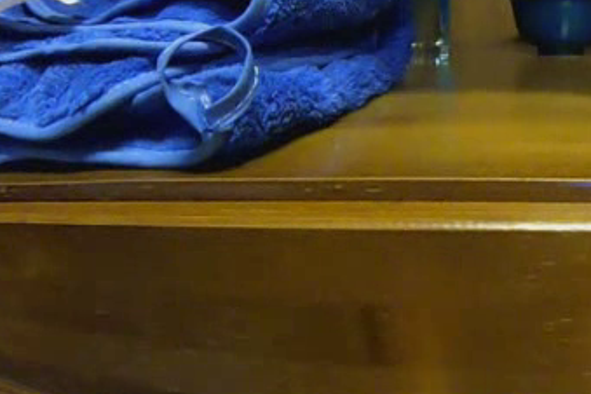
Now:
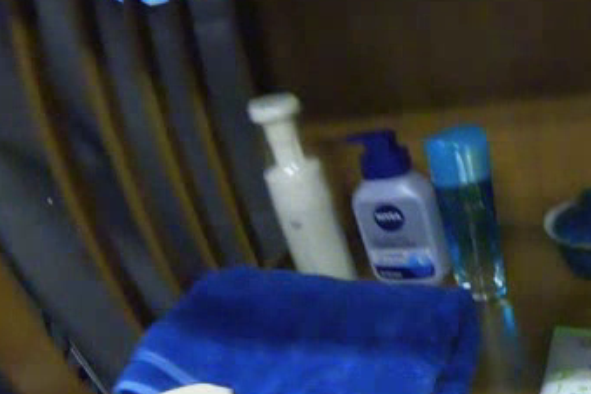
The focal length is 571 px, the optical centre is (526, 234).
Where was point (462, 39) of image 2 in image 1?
out of view
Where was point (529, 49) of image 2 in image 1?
out of view
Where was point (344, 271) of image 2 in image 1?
hidden
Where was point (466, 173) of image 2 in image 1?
out of view
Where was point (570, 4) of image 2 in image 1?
out of view
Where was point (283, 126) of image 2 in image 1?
out of view
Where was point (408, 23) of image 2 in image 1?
out of view
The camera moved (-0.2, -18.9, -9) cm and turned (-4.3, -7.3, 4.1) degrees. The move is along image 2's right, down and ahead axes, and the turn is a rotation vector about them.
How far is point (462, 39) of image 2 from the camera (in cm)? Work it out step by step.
Same point in image 1: out of view, so can't triangulate
Depth by eye: about 43.3 cm
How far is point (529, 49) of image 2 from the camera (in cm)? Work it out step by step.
Same point in image 1: out of view, so can't triangulate
Depth by eye: about 43.3 cm
